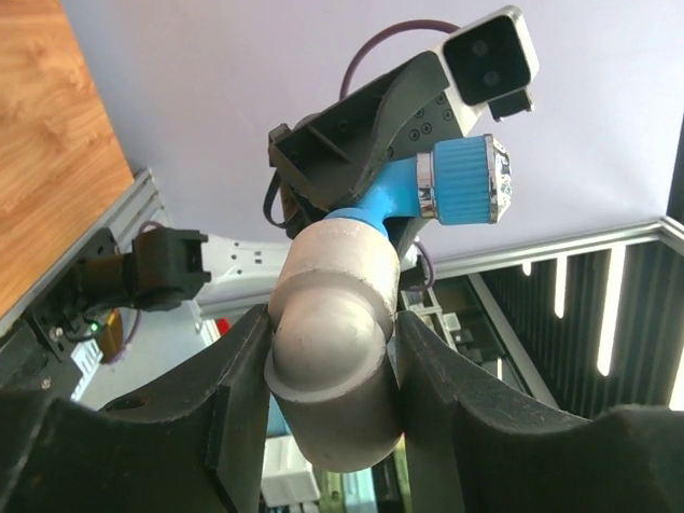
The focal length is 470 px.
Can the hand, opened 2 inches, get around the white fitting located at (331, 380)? yes
